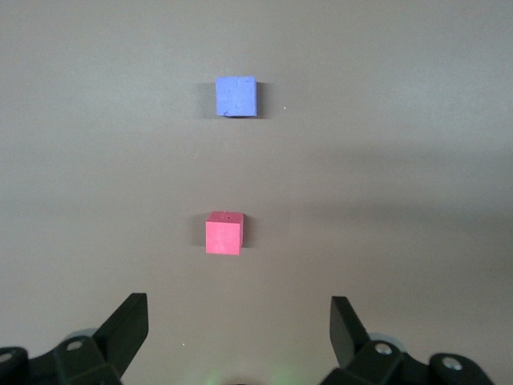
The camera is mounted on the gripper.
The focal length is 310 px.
Judged from the camera's view, is the sentence 'the red-pink cube near x=224, y=233 is not on the gripper's left' true or false?
False
To place a caption next to the red-pink cube near x=224, y=233 inside the gap between the red-pink cube near x=224, y=233 and the gripper, should it sit to the left or right of the red-pink cube near x=224, y=233?
Right
